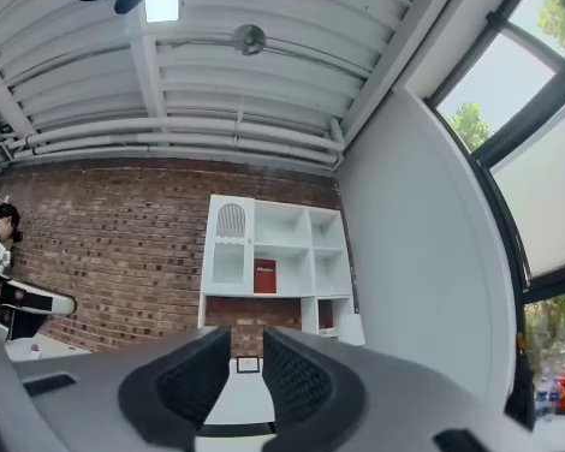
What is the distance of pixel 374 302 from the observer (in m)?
1.381

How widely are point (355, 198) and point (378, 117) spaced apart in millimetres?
819

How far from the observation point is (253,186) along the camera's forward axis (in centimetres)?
174.9

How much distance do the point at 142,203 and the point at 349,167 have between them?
211.0 centimetres

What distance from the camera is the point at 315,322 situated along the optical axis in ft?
3.554

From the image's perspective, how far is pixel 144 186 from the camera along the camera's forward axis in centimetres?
138.5

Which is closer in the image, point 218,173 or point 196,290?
point 196,290

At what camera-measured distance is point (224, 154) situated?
5.415 feet

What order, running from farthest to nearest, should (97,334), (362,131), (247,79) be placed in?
(362,131), (247,79), (97,334)

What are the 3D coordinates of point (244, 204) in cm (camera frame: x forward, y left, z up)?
(123.9, 26.0, 14.9)

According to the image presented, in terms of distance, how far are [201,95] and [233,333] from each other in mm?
2149

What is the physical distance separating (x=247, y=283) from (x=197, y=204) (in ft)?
2.902

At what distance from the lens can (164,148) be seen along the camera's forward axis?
1.454 metres

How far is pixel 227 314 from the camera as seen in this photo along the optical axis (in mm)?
1191

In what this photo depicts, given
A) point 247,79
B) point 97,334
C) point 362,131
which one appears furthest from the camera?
point 362,131

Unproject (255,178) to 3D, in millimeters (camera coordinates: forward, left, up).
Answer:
(1807, 265, 486)

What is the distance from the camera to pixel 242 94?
151.0 centimetres

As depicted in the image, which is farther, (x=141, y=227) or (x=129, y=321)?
(x=141, y=227)

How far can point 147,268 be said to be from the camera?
1120mm

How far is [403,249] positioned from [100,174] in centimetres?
280.6

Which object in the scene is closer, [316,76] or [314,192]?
[316,76]

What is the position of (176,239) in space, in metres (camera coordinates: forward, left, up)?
(1.291, 0.848, -0.106)

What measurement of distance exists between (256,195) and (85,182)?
5.962 ft
